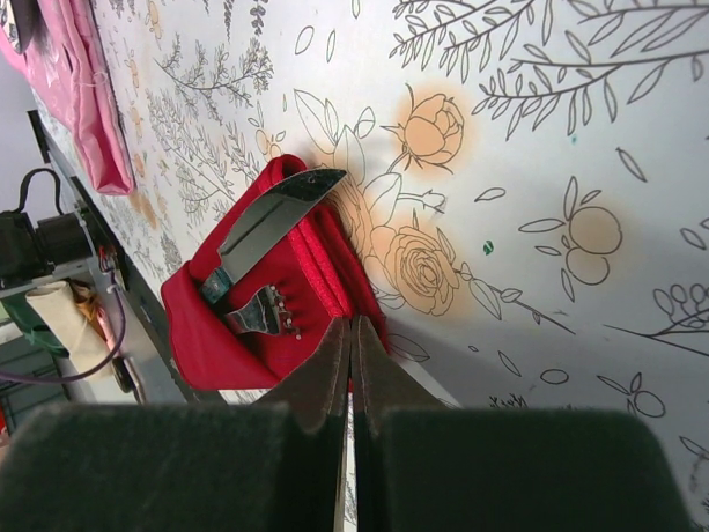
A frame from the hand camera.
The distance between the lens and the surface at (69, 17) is 29.1 centimetres.
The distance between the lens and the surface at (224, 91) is 18.9 centimetres.
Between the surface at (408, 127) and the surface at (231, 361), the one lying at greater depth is the surface at (231, 361).
